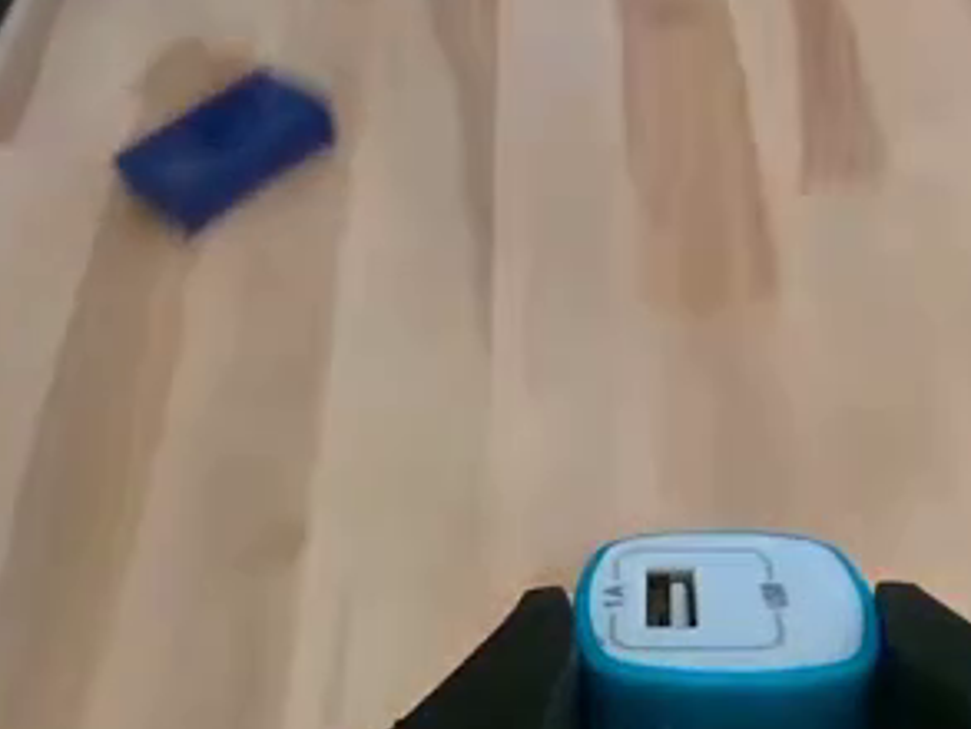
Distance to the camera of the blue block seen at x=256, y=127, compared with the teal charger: farther.
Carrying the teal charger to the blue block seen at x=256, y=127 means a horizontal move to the left in the frame.
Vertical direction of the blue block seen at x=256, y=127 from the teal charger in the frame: up
